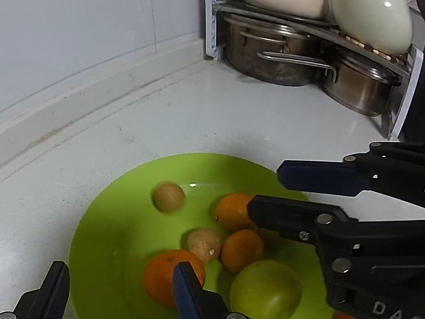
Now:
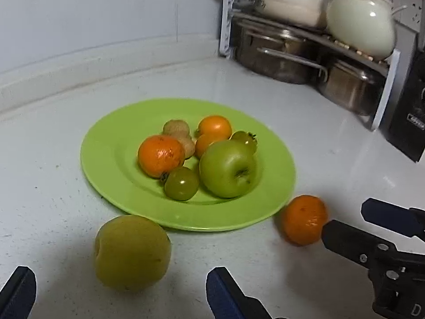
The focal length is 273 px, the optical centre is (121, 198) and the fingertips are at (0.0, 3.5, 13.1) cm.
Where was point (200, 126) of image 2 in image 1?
[215, 207]
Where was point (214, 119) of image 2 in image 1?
[234, 201]
